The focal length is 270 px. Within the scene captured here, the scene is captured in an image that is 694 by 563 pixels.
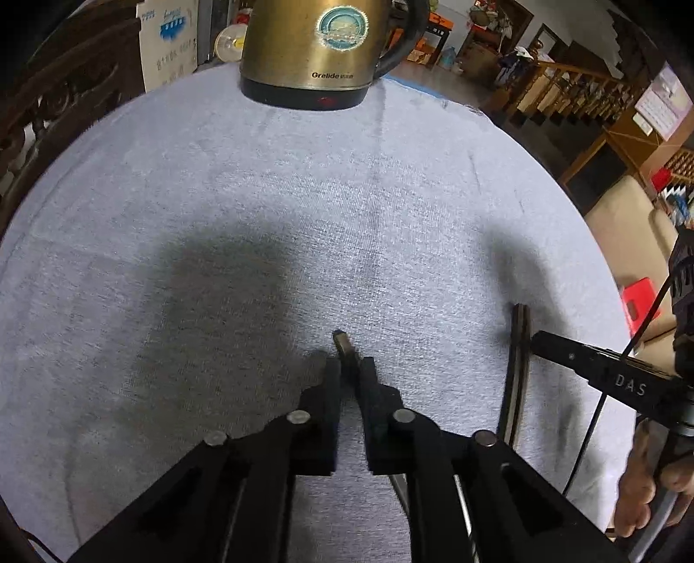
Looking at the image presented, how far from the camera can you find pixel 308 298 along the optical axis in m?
0.148

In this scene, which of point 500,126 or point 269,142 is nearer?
point 269,142

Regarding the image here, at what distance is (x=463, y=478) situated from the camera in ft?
0.209

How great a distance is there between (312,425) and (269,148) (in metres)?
0.208

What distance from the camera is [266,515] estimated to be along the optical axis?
1.68 inches

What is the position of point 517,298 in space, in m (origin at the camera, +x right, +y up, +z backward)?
(0.143, -0.001, -0.191)

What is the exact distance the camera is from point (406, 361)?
0.484 feet

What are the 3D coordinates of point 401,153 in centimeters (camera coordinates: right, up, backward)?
(5.3, 14.0, -22.9)

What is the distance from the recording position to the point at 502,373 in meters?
0.160

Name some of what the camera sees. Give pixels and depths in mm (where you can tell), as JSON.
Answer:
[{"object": "brass-coloured electric kettle", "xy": [312, 48]}, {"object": "grey-clothed bench", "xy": [260, 182], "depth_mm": 175}, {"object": "slim dark utensil", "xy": [343, 344], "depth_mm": 137}]

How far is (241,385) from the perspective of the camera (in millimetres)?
121

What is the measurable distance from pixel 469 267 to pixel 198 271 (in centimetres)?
18.9

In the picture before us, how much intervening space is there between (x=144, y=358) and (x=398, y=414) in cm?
13.1

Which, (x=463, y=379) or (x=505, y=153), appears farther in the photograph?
(x=505, y=153)

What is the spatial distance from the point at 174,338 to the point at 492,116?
10.702ft

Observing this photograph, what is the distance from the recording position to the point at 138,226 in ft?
0.454

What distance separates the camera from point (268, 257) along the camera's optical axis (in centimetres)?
15.3

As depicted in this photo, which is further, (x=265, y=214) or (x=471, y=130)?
(x=471, y=130)
